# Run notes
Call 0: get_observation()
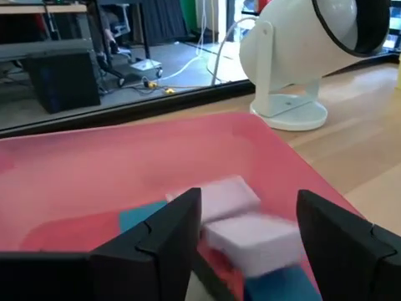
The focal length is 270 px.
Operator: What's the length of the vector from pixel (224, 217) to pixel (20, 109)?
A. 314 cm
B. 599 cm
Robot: A. 314 cm
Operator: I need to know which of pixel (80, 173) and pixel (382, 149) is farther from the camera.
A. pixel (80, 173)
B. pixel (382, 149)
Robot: B. pixel (382, 149)
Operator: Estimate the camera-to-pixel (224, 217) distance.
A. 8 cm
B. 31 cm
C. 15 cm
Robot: C. 15 cm
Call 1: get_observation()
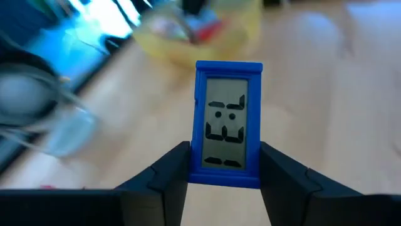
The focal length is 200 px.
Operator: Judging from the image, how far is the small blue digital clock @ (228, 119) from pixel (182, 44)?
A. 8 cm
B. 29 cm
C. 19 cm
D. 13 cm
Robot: B. 29 cm
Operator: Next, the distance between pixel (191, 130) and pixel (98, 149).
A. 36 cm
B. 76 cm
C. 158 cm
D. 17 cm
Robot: D. 17 cm
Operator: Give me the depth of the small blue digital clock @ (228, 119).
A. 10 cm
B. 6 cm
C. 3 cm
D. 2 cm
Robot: A. 10 cm
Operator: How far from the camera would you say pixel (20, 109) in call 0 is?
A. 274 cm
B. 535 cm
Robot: A. 274 cm
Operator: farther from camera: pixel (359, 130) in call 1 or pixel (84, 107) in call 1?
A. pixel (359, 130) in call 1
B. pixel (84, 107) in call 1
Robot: B. pixel (84, 107) in call 1
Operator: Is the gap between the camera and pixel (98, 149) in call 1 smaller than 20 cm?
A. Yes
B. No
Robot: B. No
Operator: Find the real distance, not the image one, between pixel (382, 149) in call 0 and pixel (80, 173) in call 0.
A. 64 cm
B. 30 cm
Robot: B. 30 cm
